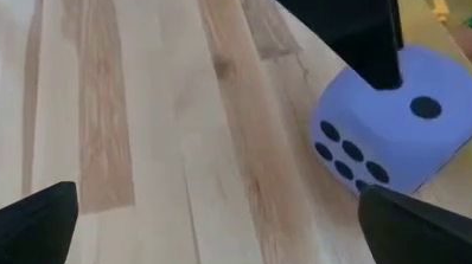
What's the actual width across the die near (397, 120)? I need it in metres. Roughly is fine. Approximately 0.10m.
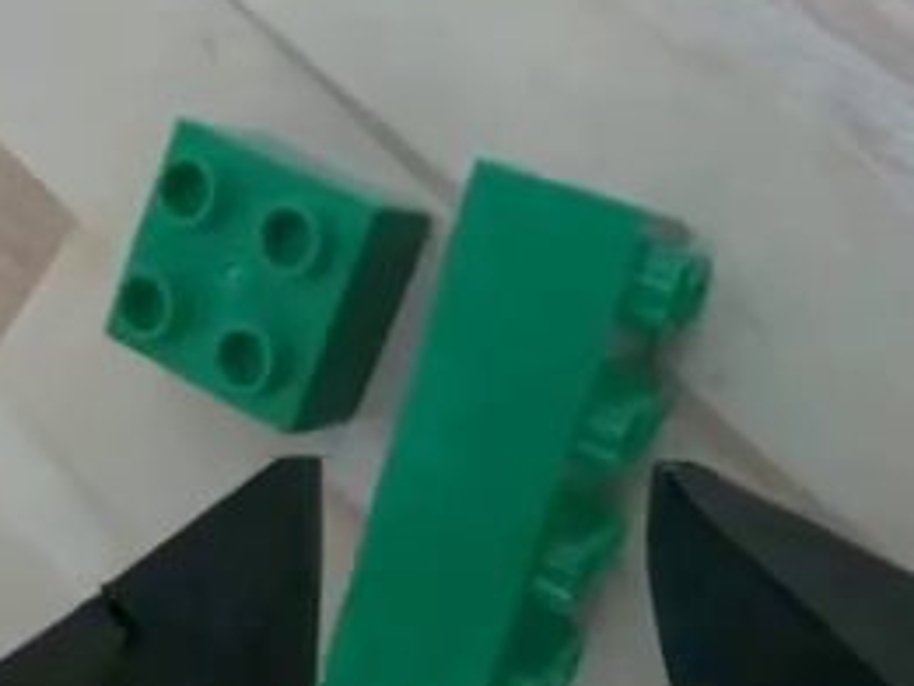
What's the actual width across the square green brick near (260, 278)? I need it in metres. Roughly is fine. Approximately 0.04m.
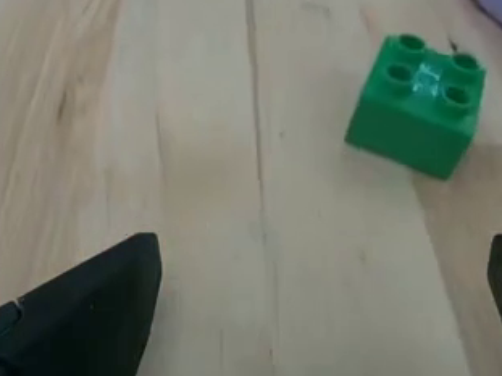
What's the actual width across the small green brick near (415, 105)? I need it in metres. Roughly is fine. Approximately 0.03m.
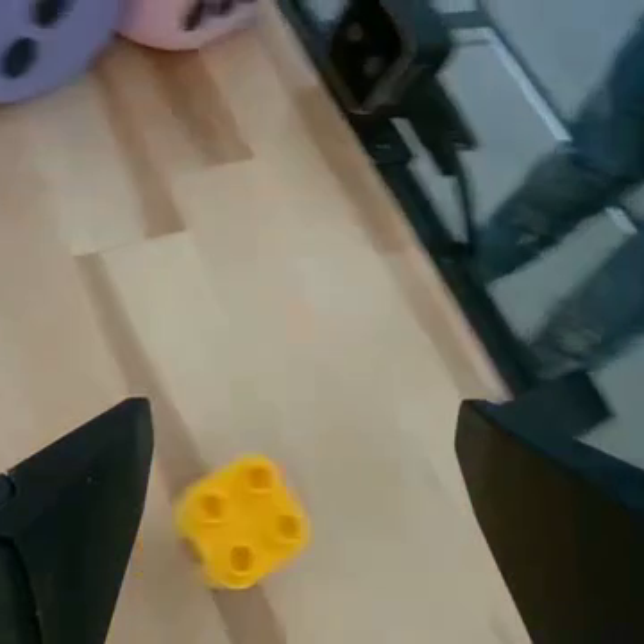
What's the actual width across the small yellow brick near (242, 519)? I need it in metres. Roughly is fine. Approximately 0.03m.
